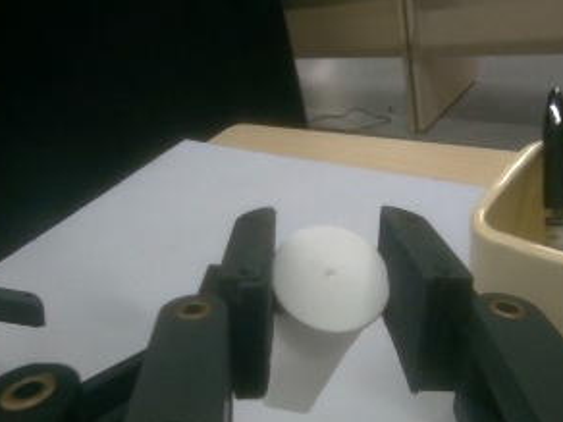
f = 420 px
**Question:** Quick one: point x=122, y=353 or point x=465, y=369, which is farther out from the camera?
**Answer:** Point x=122, y=353

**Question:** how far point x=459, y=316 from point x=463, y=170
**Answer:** 37.7 cm

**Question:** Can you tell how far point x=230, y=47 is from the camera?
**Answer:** 138.3 cm

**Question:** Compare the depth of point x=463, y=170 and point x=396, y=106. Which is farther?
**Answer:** Point x=396, y=106

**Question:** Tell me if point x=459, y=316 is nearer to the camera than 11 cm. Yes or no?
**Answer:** Yes

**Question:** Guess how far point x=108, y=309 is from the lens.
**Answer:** 36.4 cm

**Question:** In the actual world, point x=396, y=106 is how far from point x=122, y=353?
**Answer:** 195.7 cm

